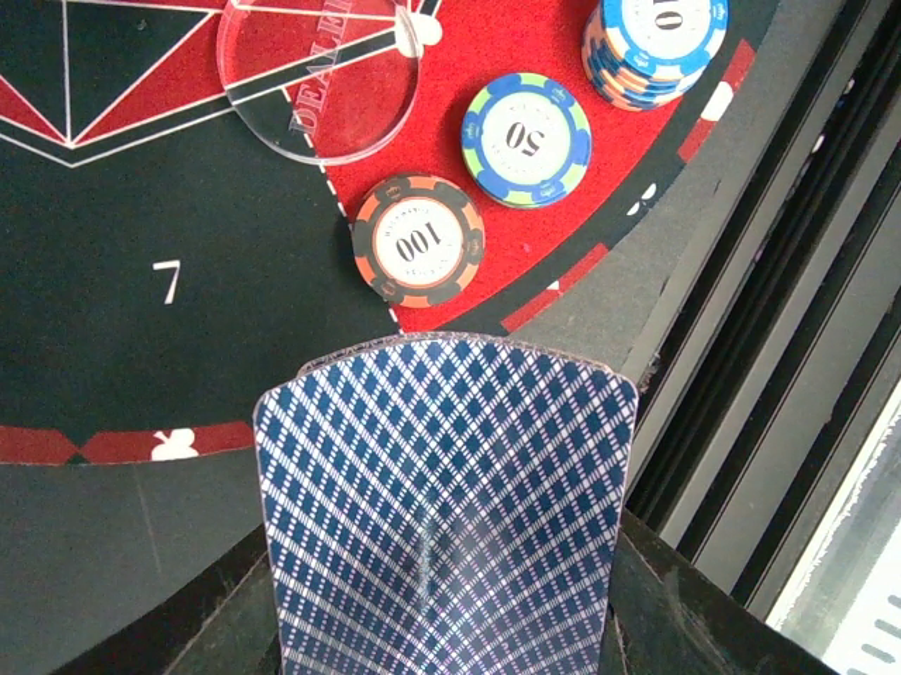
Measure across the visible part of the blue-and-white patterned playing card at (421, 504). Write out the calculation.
True size ≈ 4.9 cm
Endpoints: (263, 504), (621, 504)
Apparent size = 621 - 263 = 358 px
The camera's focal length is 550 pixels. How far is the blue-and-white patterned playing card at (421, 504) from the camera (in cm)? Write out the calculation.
Distance from the camera = focal length * true size / apparent size = 550 * 4.9 / 358 = 7.5 cm
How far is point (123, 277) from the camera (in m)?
0.172
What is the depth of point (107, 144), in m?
0.167
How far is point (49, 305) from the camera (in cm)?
17.0
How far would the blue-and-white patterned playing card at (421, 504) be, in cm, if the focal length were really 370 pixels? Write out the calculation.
Distance from the camera = focal length * true size / apparent size = 370 * 4.9 / 358 = 5.1 cm
